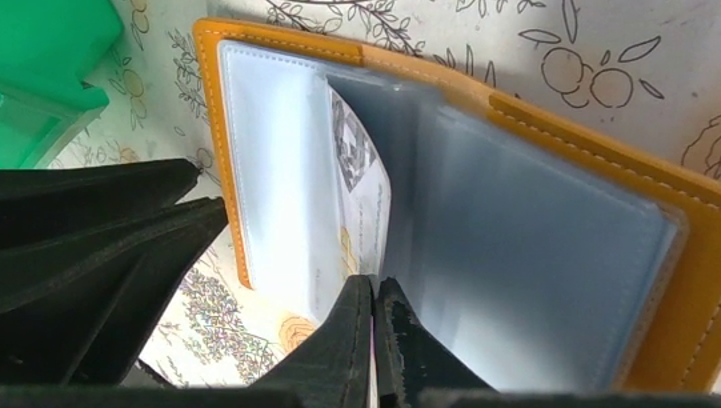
> Could you check which is nearer to the camera, the point at (215, 59) or the credit card seen at (363, 191)? Answer in JSON.
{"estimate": "credit card seen at (363, 191)"}
> depth of the point at (608, 362)
Use centimetres. A rough figure will do. Answer in JSON.
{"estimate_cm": 12}
> How far does the camera sit from the point at (265, 102) (centimetres)? A rough figure will do. Answer in JSON.
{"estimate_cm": 17}
> For the log: distance between the point at (215, 59) and the credit card seen at (363, 191) (centimetres)? A rough figure will do. Answer in JSON.
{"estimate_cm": 7}
